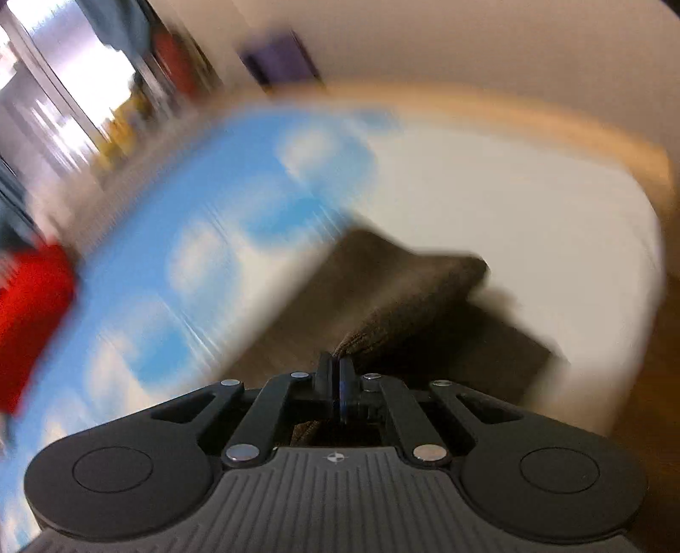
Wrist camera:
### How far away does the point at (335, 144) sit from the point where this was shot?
The depth is 54.3 cm.

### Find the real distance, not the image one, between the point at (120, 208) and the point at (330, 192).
I'd say 103.8 cm.

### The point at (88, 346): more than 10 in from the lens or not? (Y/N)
Y

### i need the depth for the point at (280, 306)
Depth: 37.7 cm.

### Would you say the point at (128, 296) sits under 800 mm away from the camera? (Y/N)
Y

